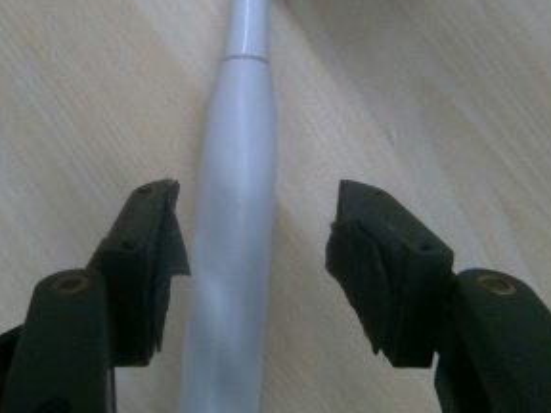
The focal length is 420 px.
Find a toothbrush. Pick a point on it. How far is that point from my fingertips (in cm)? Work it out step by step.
Where the fingertips would meet: pixel (249, 215), depth ≈ 11.2 cm
Toothbrush: pixel (222, 373), depth ≈ 12.2 cm
Forward = object depth - fingertip depth = 12.2 - 11.2 = 1.0 cm
Right of the fingertips ≈ -0.7 cm
Down from the fingertips ≈ 4.7 cm
Straight-line distance = √(forward² + right² + down²) = √(1.0² + (-0.7)² + 4.7²) = 4.9 cm
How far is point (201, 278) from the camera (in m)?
0.127
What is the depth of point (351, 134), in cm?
14.8
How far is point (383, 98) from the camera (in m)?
0.148
